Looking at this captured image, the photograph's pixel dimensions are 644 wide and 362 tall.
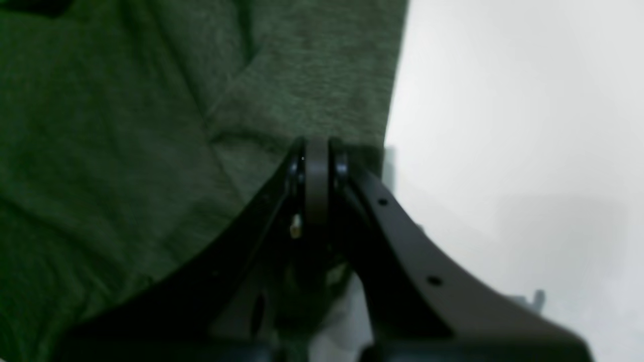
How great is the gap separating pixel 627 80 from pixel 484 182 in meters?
0.061

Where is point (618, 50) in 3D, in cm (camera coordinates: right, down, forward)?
(10.7, -4.8, 9.8)

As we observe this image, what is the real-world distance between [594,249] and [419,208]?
0.074 meters

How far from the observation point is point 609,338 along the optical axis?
0.121 metres

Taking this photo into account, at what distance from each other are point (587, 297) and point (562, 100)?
0.086m

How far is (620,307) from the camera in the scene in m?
0.117

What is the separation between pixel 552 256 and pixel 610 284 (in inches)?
1.12

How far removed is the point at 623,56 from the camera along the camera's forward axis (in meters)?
0.098

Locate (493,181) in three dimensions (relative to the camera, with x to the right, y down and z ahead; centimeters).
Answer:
(6.9, 0.0, 11.1)

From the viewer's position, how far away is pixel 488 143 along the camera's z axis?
0.109m

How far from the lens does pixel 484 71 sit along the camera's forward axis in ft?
0.340

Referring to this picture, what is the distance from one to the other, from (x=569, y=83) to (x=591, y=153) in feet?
0.094

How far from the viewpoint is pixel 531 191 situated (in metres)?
0.111

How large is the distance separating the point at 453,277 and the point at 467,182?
6.8 cm

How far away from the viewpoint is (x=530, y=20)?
0.326ft

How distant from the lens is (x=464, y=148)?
0.111 meters

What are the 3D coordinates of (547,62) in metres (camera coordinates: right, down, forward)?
(0.083, -0.044, 0.101)

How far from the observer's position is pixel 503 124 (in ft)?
0.350
